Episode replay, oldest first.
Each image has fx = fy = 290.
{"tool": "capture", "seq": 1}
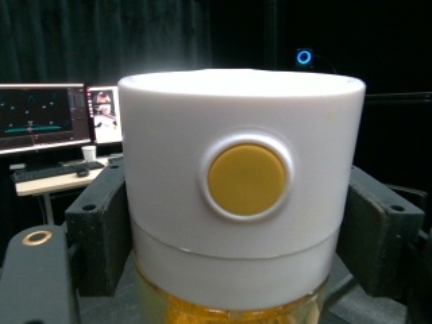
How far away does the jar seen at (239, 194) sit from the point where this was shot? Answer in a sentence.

The camera is 2.4 inches from the jar seen at (239, 194).

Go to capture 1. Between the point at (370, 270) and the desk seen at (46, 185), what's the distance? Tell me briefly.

Roughly 53.3 inches.

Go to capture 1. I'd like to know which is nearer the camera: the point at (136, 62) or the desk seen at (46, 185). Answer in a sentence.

That would be the desk seen at (46, 185).

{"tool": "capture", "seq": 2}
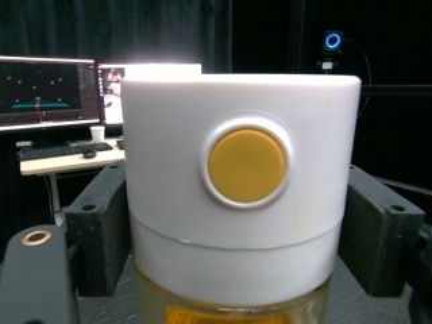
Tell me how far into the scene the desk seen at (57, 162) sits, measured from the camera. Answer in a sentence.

The desk seen at (57, 162) sits about 46.6 inches away.

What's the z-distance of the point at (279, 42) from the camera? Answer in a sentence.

I'd estimate 55.1 inches.

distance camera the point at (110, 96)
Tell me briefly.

Maybe 61.0 inches.

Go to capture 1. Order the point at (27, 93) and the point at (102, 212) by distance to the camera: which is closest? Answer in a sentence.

The point at (102, 212) is closer to the camera.

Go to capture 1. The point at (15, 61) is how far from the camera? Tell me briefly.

Roughly 57.6 inches from the viewpoint.

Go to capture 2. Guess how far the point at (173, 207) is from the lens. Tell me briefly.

Estimated at 2.6 inches.

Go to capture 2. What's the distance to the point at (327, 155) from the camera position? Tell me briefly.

About 2.6 inches.

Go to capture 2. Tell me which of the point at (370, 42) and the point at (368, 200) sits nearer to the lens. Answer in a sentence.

That's the point at (368, 200).

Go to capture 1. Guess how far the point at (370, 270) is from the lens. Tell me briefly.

3.0 inches.

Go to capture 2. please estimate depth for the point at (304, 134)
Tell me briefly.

Roughly 2.4 inches from the viewpoint.

